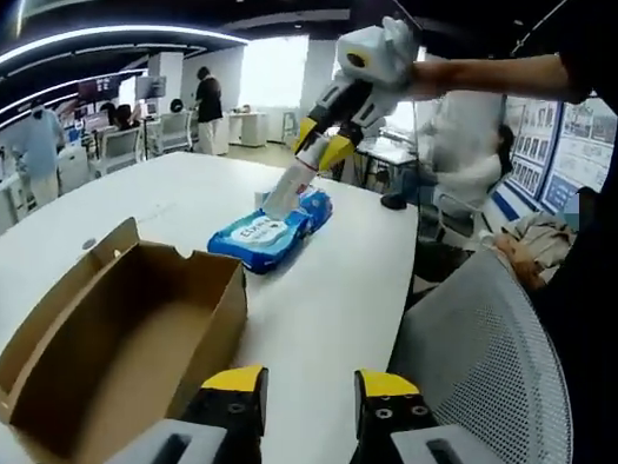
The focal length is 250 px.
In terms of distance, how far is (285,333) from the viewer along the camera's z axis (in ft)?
0.941

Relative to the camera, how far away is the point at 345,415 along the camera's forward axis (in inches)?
7.82

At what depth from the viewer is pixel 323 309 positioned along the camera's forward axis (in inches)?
12.98

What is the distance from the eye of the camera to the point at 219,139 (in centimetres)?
348.9

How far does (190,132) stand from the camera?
9.227 feet

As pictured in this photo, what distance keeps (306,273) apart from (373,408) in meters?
0.329

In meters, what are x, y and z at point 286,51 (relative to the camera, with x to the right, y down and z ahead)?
(-0.431, -3.486, 3.823)

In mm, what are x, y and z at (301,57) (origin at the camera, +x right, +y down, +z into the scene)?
(-139, -3291, 3808)

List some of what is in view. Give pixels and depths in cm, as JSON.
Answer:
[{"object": "open cardboard shoe box", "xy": [118, 355], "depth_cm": 20.6}, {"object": "white table", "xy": [324, 302], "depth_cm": 34.2}]

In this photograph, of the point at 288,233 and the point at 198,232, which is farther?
the point at 198,232

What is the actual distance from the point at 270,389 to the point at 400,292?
253mm

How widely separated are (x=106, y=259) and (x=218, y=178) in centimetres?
50.1

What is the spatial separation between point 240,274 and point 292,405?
14.9 centimetres

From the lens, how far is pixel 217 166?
0.876 m

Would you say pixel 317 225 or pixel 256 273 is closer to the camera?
pixel 256 273

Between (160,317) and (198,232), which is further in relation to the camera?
(198,232)

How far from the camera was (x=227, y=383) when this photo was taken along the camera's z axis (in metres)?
0.082

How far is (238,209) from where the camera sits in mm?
572
